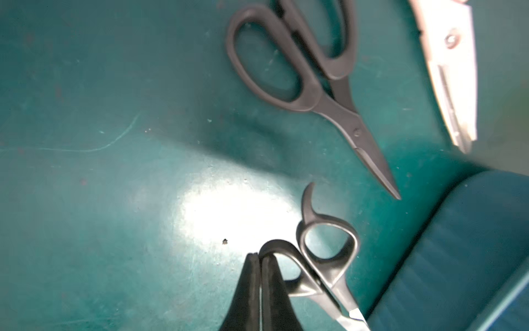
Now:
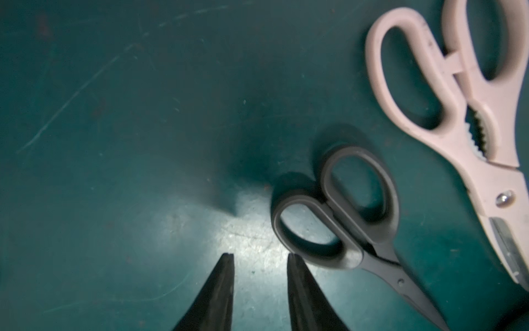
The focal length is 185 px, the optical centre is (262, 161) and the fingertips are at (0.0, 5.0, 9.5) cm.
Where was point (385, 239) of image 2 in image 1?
[344, 73]
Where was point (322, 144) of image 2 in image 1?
out of view
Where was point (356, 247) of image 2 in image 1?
[315, 80]
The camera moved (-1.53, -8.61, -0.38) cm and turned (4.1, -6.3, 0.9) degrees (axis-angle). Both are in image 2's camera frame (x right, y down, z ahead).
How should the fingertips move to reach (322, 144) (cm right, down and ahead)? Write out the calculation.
In image 1: out of view, so can't triangulate
Estimated depth ≈ 10.5 cm
Right of the camera = (x - centre x) * depth / focal length = (322 - 262) * 10.5 / 185 = 3.4 cm
Down from the camera = (y - centre y) * depth / focal length = (144 - 161) * 10.5 / 185 = -1.0 cm
From the fingertips = (right, down, depth) - fingertips = (3.4, -1.0, 10.5) - (0.0, 5.0, 9.5) = (3.4, -6.0, 1.0) cm
Between the fingers? no
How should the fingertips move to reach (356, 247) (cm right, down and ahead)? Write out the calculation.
In image 1: (315, 80)
Lens distortion: small
With the camera's turn undone = (315, 80) rotated by (-4.1, 6.3, -0.9) degrees = (335, 92)
Parallax in y = 92 - 247 = -155 px
Pixels from centre = 92 - 161 = -69 px
Depth = (focal length * move down - pixels from centre * move ahead) / parallax = (185 * (-8.61) - (-69) * (-0.38)) / (-155) = (-1592.85 - 26.22) / (-155) = -1619.07 / (-155) = 10.4 cm
Right of the camera ≈ 5.2 cm
Down from the camera ≈ 4.6 cm
From the fingertips = (right, down, depth) - fingertips = (5.2, 4.6, 10.4) - (0.0, 5.0, 9.5) = (5.2, -0.4, 0.9) cm
Between the fingers? no
